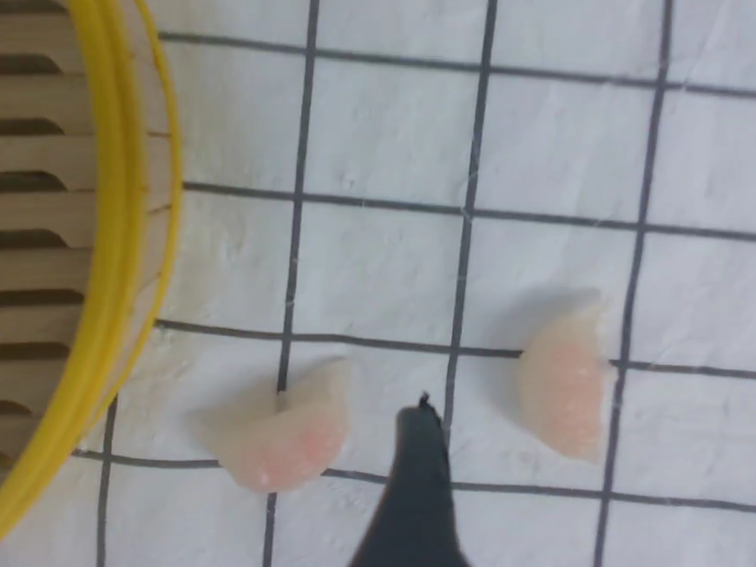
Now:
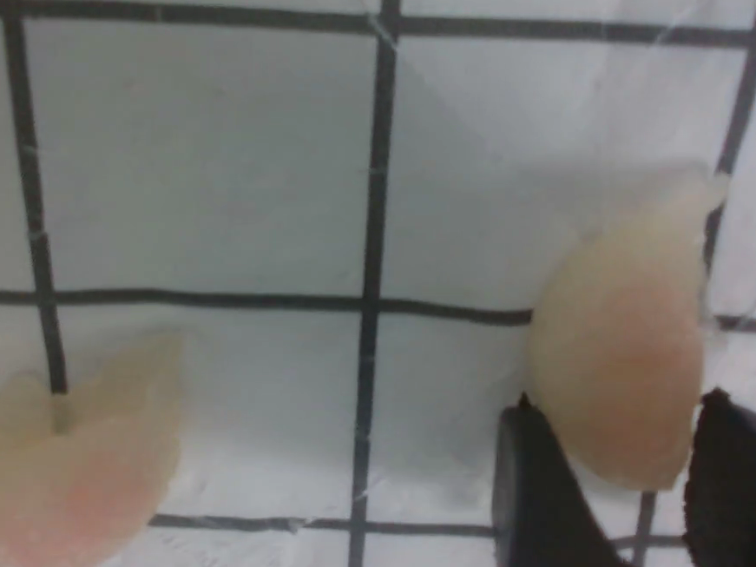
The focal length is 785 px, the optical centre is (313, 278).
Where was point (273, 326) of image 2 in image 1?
[401, 359]
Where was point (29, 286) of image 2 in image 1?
[280, 330]
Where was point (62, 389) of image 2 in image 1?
[283, 389]
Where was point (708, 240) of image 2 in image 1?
[623, 324]
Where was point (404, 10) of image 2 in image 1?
[475, 206]
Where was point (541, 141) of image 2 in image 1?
[540, 270]
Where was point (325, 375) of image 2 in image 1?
[426, 388]
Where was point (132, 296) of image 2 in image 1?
[329, 339]
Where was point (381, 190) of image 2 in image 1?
[462, 290]
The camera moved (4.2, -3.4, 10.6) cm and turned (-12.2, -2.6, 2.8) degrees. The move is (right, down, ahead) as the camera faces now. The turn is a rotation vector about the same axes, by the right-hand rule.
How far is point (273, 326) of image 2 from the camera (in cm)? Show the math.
Same point in image 1: (401, 359)
Lens distortion: small
Without the rotation = (401, 359) rotated by (12.2, 2.6, -2.8) degrees = (437, 186)
Disparity in x = 437 - 273 = 164 px
Pixels from centre = 437 - 313 = 124 px
Depth = (focal length * move right - pixels from centre * move ahead) / disparity = (785 * 4.2 - 124 * 10.6) / 164 = (3297 - 1314.4) / 164 = 1982.6 / 164 = 12.1 cm
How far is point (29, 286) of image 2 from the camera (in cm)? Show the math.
Same point in image 1: (280, 330)
Lens distortion: small
Without the rotation = (280, 330) rotated by (12.2, 2.6, -2.8) degrees = (314, 163)
Disparity in x = 314 - 29 = 285 px
Pixels from centre = 314 - 313 = 1 px
Depth = (focal length * move right - pixels from centre * move ahead) / disparity = (785 * 4.2 - 1 * 10.6) / 285 = (3297 - 10.6) / 285 = 3286.4 / 285 = 11.5 cm
